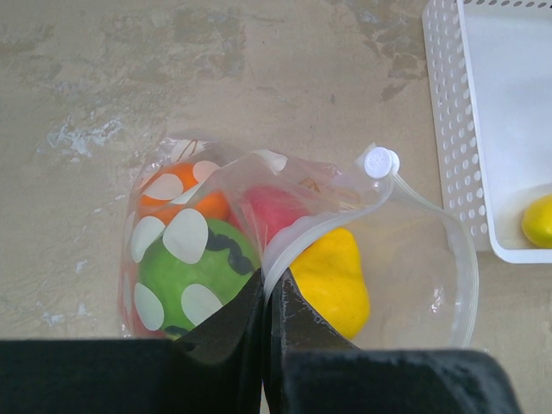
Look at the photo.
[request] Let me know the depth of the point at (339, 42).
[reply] 39.6 centimeters
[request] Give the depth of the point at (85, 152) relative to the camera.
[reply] 35.5 centimeters
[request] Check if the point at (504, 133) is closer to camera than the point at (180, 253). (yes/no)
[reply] no
